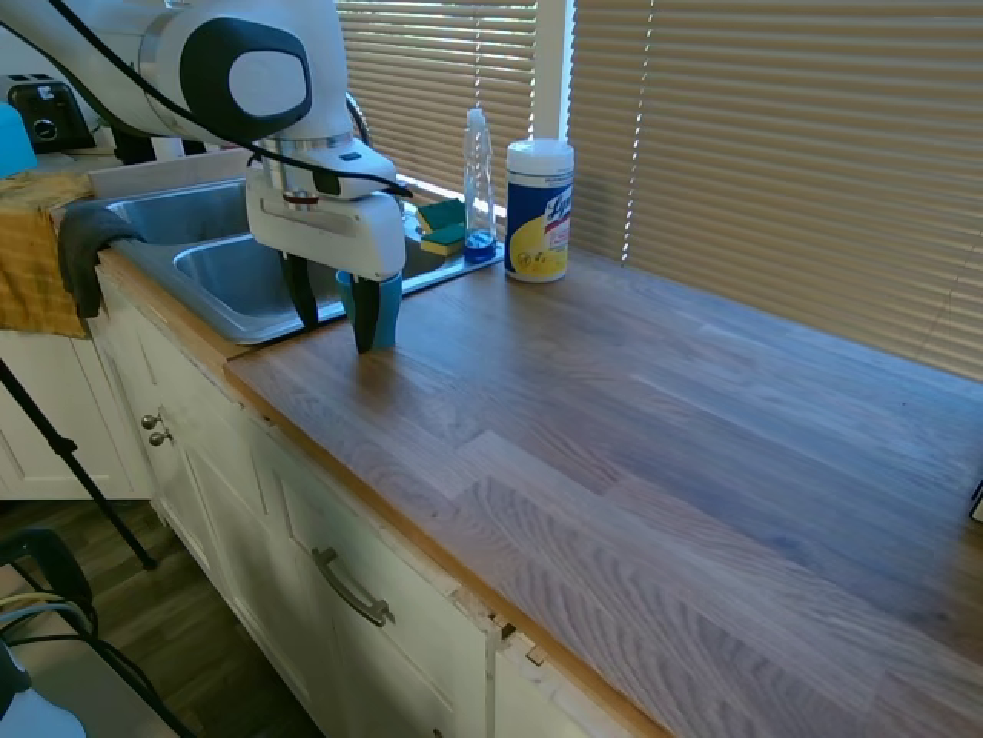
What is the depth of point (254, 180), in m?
0.614
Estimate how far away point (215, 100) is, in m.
0.430
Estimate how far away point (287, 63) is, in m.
0.458
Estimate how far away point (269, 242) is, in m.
0.645
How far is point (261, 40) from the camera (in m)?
0.437
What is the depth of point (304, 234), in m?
0.603
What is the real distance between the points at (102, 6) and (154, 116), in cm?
8.9
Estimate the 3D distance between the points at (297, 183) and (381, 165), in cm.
7.7
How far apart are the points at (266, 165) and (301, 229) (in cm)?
7.1
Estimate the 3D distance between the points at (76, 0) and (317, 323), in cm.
35.2
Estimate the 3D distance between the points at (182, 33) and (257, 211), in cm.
22.6
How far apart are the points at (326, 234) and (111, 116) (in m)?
0.192
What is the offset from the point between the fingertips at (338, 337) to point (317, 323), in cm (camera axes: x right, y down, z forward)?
-3.0, -1.7, 2.1
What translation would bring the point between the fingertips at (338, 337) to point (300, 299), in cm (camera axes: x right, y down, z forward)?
-4.0, -4.2, -0.9
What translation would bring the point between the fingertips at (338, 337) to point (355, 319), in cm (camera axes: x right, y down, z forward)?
3.1, -1.6, -5.2
